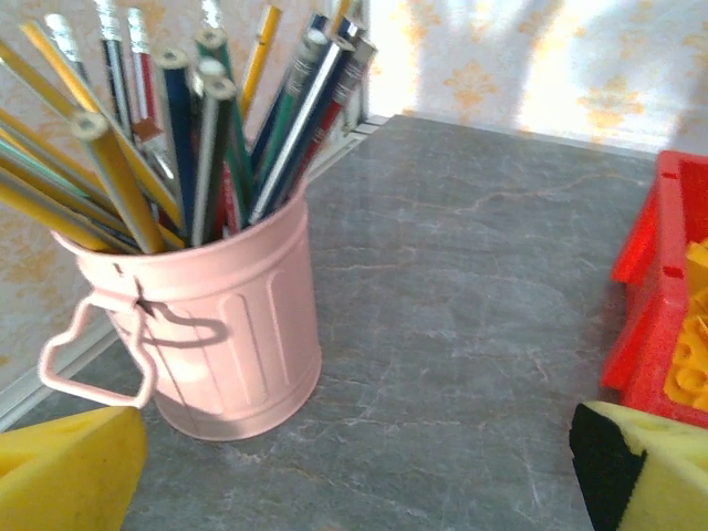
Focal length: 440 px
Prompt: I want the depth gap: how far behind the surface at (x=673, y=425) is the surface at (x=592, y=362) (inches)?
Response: ~6.3 inches

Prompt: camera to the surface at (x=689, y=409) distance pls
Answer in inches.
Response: ~6.6 inches

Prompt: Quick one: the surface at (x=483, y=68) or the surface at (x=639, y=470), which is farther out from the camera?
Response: The surface at (x=483, y=68)

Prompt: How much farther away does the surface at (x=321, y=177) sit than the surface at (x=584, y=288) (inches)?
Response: ~4.8 inches

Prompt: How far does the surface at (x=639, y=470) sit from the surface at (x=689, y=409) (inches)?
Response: ~5.1 inches

